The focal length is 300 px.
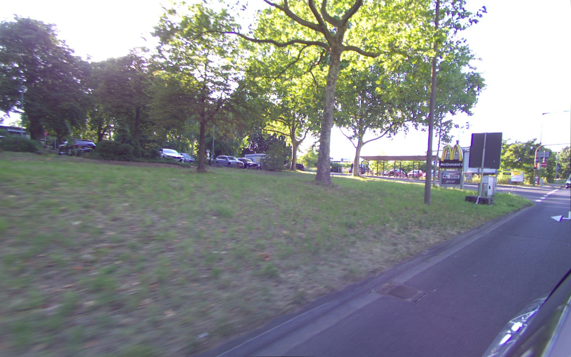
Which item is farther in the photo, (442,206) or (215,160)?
(215,160)

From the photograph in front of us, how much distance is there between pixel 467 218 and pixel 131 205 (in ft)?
29.9

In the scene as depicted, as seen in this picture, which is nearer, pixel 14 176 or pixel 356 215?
pixel 14 176

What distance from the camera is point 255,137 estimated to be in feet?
228

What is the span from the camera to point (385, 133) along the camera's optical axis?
1567 inches

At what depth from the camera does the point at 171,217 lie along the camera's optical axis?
201 inches

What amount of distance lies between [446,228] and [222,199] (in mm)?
5474

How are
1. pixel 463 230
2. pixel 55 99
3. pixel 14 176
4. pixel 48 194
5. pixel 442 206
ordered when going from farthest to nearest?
pixel 55 99 → pixel 442 206 → pixel 463 230 → pixel 14 176 → pixel 48 194

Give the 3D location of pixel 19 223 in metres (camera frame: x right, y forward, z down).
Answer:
(-3.57, 4.01, 0.63)

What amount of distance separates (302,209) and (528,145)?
49.6 meters

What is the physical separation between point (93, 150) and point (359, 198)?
69.9 ft

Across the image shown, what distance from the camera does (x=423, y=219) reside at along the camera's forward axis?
8200mm

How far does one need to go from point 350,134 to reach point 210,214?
95.5 feet

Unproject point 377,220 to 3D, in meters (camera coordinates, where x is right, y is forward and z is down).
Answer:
(2.43, 7.49, 1.10)

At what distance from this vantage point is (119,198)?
559 centimetres

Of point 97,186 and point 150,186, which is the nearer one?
point 97,186

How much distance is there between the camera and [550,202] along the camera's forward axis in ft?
57.5

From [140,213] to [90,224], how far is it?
0.77 m

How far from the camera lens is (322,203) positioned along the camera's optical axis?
26.6ft

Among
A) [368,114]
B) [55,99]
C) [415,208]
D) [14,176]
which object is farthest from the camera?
[55,99]

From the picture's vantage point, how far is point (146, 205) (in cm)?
560

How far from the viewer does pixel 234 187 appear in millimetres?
8385

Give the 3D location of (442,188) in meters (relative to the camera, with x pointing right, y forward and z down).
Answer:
(10.06, 18.43, 0.78)
